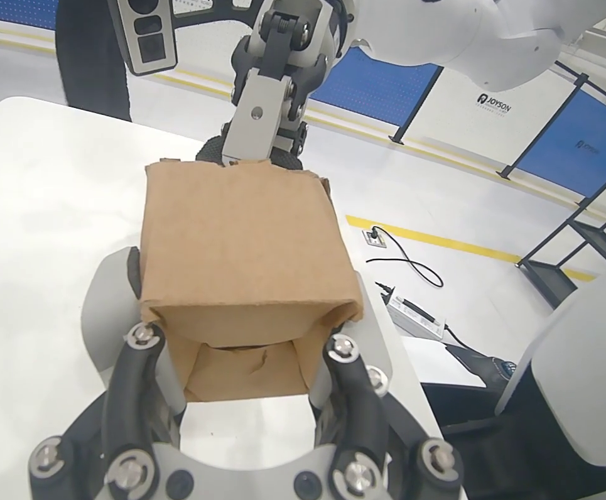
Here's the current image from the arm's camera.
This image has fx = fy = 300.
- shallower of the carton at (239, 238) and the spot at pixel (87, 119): The carton at (239, 238)
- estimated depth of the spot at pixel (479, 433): 642 millimetres
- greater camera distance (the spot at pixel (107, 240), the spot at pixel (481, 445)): The spot at pixel (481, 445)
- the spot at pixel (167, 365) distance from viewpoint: 82 millimetres
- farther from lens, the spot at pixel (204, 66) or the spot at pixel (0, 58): The spot at pixel (204, 66)
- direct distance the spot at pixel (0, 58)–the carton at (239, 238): 3077 millimetres
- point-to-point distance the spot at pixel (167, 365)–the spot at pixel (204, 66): 3153 millimetres
